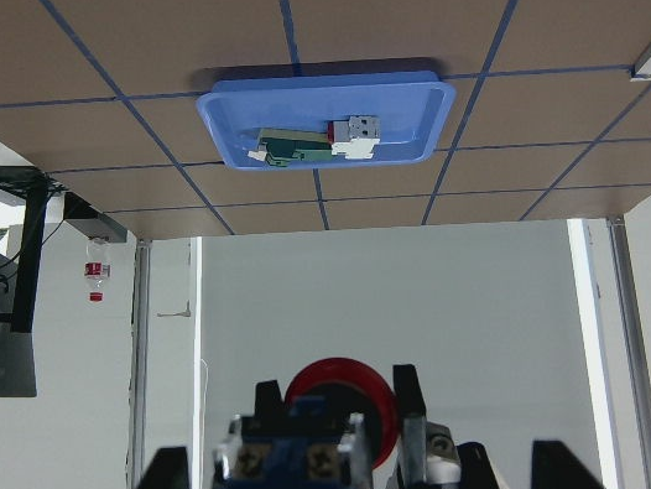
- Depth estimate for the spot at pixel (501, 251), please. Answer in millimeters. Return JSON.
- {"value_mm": 2418}
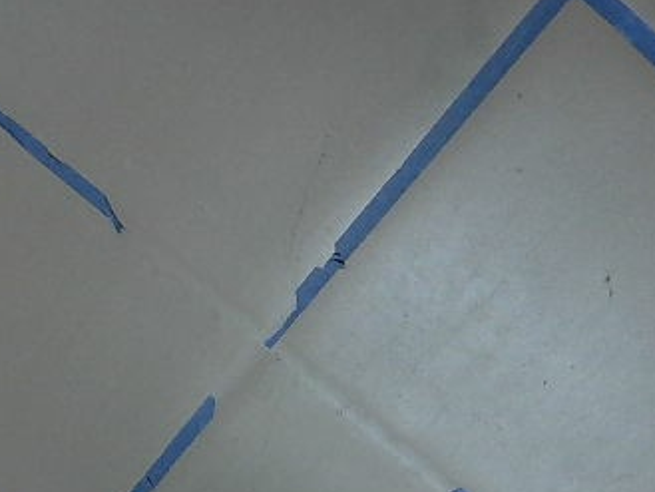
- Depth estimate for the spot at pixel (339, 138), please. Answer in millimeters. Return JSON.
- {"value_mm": 466}
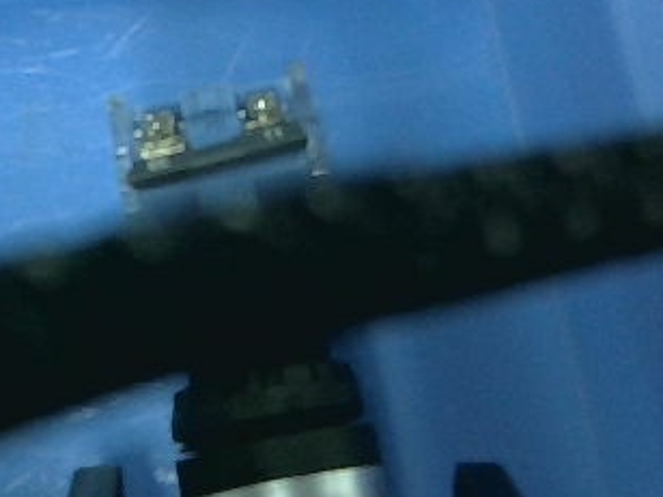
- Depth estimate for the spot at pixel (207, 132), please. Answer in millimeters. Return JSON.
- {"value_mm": 147}
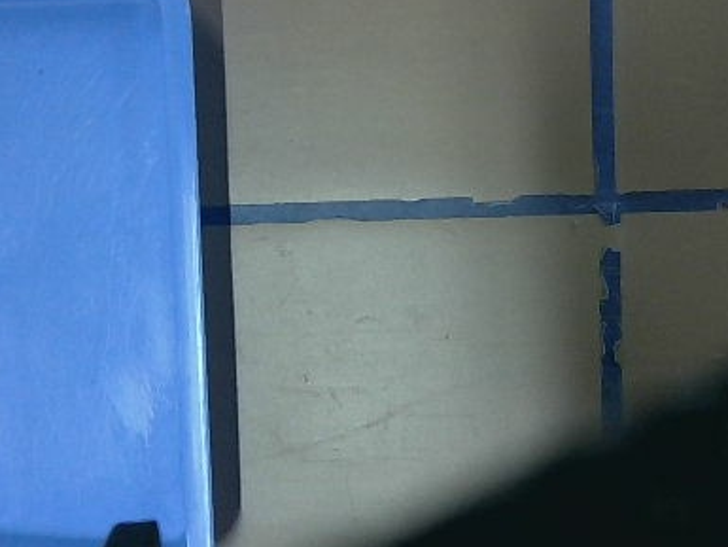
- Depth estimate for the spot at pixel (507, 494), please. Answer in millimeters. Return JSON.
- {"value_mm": 448}
